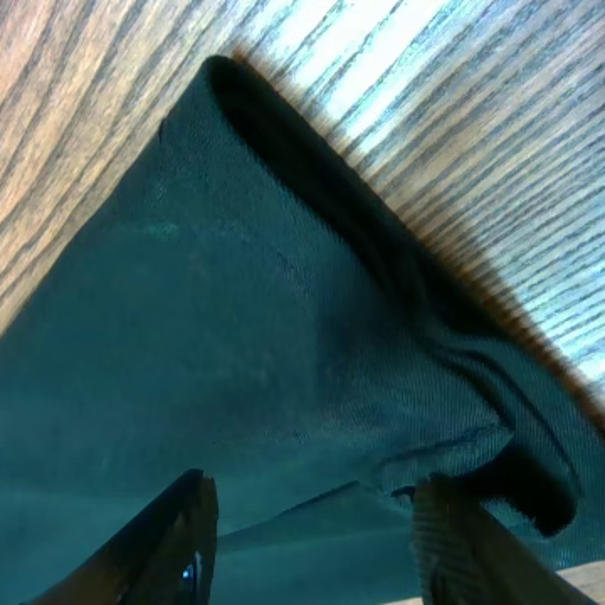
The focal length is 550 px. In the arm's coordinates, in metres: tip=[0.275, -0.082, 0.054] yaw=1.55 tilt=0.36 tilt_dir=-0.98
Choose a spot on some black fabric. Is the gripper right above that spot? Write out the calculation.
Black fabric: at (247, 341)
Going straight down, the gripper lands at: (377, 319)
Offset right in the image: about -0.037 m
Offset up in the image: about -0.018 m
Image right, in the arm's axes = (cos(yaw), sin(yaw)) = (cos(1.55), sin(1.55)) = (0.021, 1.000)
Image up, in the arm's axes = (-sin(yaw), cos(yaw)) = (-1.000, 0.021)
Move = offset right * image right + offset up * image up = -0.037 * (0.021, 1.000) + (-0.018) * (-1.000, 0.021) = (0.017, -0.037) m
New position = tip + move = (0.275, -0.082) + (0.017, -0.037) = (0.292, -0.119) m
Length of the move = sqrt(0.017^2 + (-0.037)^2) = 0.041 m
Lined up (within 0.02 m)? 0.041 >= 0.02, so no
